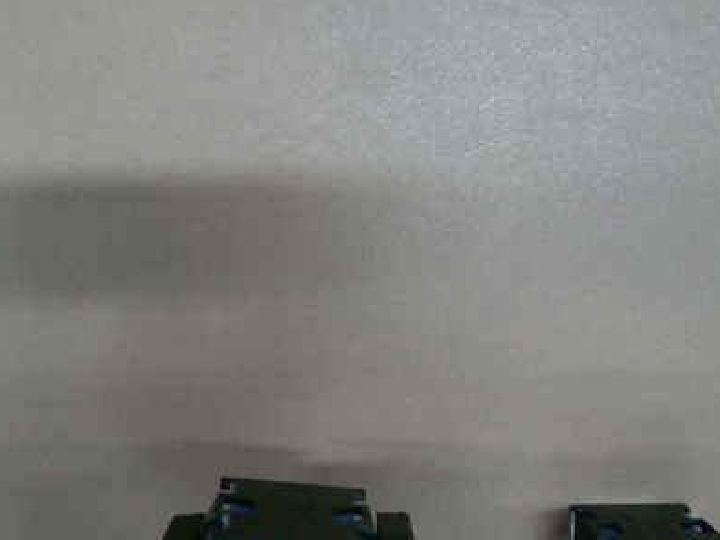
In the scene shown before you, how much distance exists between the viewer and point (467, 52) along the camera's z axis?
17.2cm

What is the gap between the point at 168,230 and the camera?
17.4cm

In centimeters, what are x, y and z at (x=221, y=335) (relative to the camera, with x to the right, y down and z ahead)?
(-3.5, 1.7, 17.9)

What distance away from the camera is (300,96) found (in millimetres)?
171

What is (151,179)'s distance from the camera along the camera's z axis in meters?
0.17

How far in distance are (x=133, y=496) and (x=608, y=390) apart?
129 mm

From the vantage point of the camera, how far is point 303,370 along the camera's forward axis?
182 mm

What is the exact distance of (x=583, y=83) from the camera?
0.17 m

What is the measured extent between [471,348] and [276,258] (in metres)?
0.06

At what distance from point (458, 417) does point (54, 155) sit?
0.12m

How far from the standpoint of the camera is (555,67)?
0.569 ft

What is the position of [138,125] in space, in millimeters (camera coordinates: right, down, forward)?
(-53, -35, 170)

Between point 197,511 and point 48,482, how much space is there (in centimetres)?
4.0

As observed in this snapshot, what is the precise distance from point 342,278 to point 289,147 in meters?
0.04

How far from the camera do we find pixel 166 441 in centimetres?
18.3

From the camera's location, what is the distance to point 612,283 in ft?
0.60

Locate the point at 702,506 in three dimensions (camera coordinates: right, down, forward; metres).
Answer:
(0.093, 0.065, 0.194)

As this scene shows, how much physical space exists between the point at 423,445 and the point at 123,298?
0.09 metres
